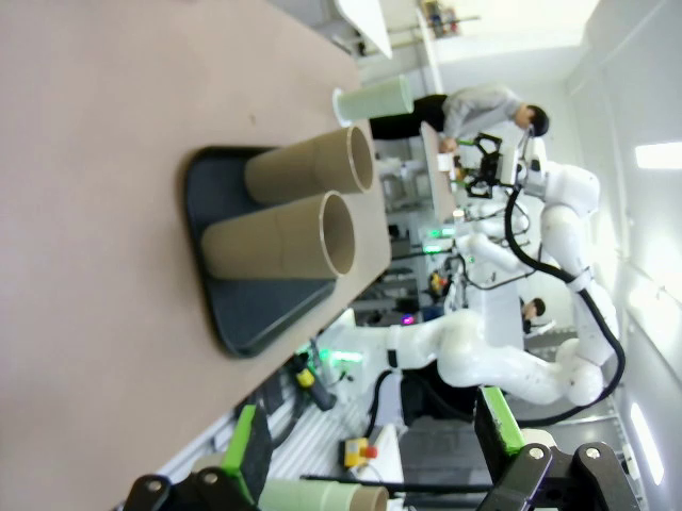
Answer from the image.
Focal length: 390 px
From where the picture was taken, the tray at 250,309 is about 49.5 cm away.
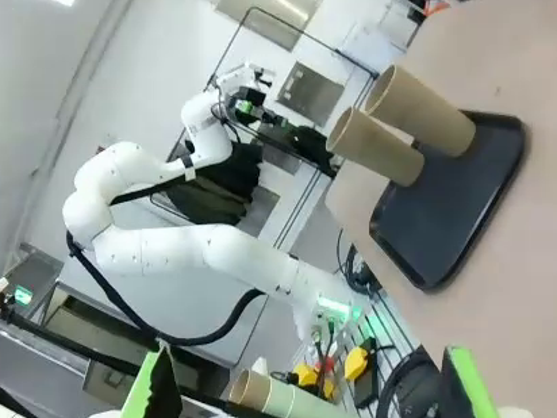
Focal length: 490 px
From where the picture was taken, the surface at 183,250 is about 105.6 cm away.
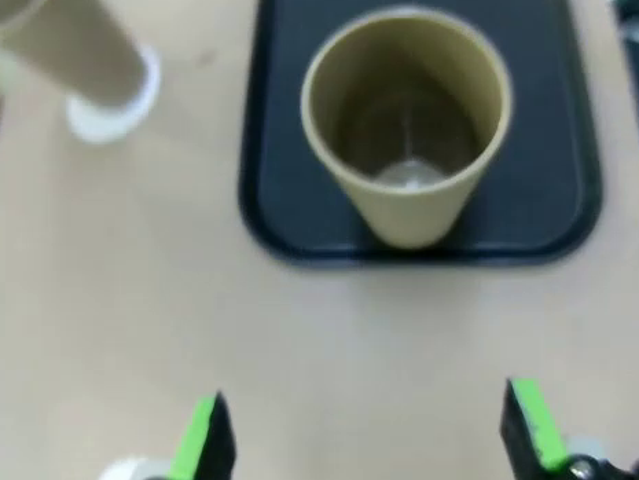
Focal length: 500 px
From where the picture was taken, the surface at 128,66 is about 37.5 cm away.
